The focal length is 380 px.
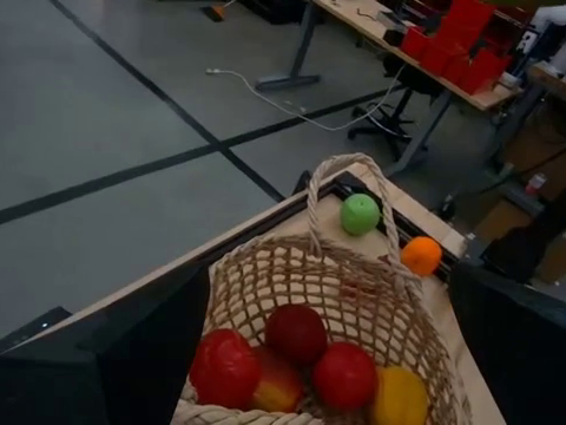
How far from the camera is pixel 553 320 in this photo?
67mm

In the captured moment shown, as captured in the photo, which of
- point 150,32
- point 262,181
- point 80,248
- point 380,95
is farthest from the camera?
point 380,95

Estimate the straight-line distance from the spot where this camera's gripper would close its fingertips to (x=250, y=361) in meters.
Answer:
0.306

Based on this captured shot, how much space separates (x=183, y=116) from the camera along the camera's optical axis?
8.013ft

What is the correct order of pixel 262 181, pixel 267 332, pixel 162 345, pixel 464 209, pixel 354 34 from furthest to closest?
pixel 354 34
pixel 464 209
pixel 262 181
pixel 267 332
pixel 162 345

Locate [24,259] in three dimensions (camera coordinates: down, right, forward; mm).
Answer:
(173, -955, 1444)

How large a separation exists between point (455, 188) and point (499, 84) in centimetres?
77.1

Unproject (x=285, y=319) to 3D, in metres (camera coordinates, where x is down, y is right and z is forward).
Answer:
(0.130, 0.004, 0.465)

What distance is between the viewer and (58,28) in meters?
2.716

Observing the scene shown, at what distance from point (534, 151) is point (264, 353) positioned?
2482 mm

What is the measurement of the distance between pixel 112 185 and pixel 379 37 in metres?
1.731

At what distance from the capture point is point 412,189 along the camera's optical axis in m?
2.643

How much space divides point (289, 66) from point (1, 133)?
7.760 ft

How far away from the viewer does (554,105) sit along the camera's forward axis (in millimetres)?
2205

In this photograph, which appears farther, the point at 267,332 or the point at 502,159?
the point at 502,159

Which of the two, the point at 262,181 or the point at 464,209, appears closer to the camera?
the point at 262,181

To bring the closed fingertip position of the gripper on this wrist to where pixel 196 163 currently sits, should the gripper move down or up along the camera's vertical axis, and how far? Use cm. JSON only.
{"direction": "up", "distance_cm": 29.2}

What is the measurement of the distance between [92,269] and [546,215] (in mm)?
1485

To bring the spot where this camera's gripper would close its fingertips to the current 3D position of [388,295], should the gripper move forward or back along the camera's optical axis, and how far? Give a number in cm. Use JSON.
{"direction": "forward", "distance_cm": 36.0}

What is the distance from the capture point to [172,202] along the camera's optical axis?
6.180ft

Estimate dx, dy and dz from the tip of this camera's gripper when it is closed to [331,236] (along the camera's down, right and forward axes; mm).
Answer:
(29, 83, 653)

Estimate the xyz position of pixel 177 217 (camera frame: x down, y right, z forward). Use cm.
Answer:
(2.5, -49.5, 182.5)

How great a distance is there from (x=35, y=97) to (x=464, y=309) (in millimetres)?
2553

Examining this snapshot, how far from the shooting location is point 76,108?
217.5cm

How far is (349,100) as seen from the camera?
3370 millimetres

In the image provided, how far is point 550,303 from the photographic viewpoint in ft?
0.247

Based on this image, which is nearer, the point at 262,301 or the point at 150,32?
the point at 262,301
